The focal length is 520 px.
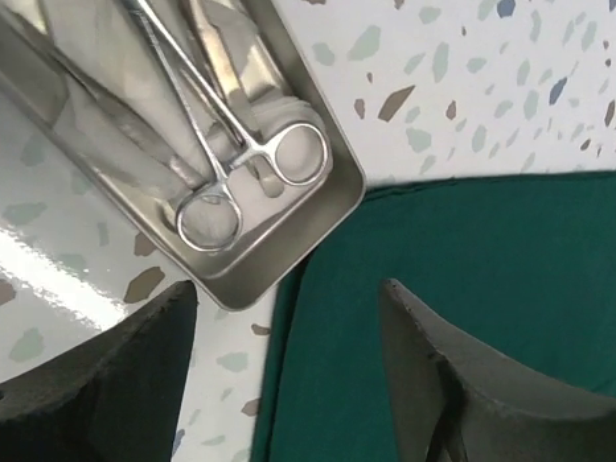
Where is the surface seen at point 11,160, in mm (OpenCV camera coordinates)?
(-103, -25, 179)

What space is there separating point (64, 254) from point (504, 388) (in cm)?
17.8

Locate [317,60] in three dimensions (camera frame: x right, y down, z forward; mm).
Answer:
(4, -77, 229)

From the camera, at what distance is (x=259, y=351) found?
28.4 centimetres

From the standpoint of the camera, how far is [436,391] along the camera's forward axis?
0.284ft

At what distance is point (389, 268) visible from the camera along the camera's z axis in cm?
31.2

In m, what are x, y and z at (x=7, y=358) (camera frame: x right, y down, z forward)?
(-0.120, 0.051, 0.208)

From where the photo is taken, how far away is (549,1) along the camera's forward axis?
0.300 metres

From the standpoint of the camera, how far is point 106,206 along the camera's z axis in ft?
0.670

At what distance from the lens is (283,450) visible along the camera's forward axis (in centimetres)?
32.7

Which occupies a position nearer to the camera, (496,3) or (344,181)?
(344,181)

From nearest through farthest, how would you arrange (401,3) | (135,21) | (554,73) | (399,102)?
(135,21) → (401,3) → (399,102) → (554,73)

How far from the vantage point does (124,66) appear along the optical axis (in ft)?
0.596

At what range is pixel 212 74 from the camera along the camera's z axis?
0.200 m

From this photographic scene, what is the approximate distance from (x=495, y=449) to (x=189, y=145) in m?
0.172

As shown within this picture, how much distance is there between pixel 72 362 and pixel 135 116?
121 mm

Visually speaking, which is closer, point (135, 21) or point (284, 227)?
point (135, 21)

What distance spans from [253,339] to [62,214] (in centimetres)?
12.2

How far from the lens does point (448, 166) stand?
0.310 meters

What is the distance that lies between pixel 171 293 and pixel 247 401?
18.0 centimetres

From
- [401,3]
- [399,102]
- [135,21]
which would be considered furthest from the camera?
[399,102]

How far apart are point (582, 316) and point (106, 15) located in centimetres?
50.0

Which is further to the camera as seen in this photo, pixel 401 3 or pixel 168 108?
pixel 401 3
